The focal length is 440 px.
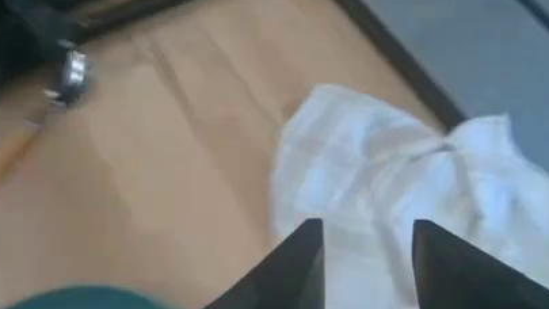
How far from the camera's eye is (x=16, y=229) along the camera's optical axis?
44.2 centimetres

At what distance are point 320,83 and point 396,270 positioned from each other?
0.247m

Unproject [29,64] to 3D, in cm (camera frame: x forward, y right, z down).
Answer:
(51.6, -26.5, -9.7)

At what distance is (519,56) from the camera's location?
1.605 metres

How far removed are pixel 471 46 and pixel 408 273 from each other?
150.0 cm

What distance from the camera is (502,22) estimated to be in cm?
168.4

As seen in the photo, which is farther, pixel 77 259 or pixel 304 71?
pixel 304 71

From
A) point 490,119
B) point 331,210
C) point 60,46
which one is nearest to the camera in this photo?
point 331,210

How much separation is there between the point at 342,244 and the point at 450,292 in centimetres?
32.1

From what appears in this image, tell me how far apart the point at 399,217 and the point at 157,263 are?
230mm

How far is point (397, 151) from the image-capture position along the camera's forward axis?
0.429 m

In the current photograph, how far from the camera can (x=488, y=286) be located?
0.067 m

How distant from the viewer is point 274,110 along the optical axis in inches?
19.86

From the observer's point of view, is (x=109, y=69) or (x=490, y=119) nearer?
(x=490, y=119)

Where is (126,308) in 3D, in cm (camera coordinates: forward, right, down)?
(38.7, -12.5, 13.2)

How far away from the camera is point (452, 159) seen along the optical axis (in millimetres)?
427

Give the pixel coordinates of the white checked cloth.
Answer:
[435,217]

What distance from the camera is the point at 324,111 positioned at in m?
0.462
